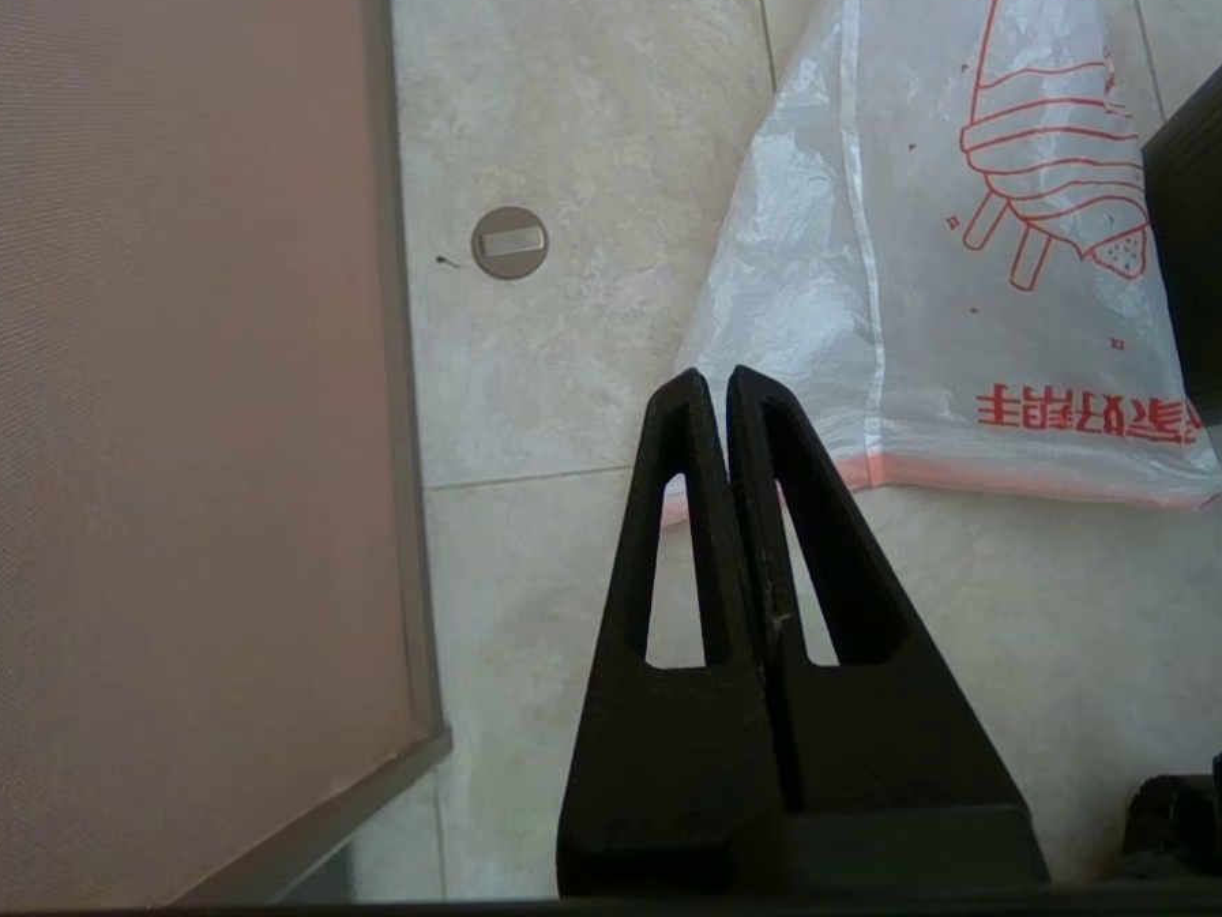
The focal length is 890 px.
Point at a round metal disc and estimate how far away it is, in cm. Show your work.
Location: (510, 240)
Edges: (472, 243), (546, 243)
Apparent size = 546 − 472 = 74 px
Real size ≈ 5.8 cm
Depth = focal length × real size ÷ apparent size = 890 × 5.8 ÷ 74 = 69.8 cm
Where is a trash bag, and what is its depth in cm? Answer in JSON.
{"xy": [933, 285], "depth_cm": 57.5}
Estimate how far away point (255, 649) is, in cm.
39.4
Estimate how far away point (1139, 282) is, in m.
0.495
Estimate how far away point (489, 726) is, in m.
0.625
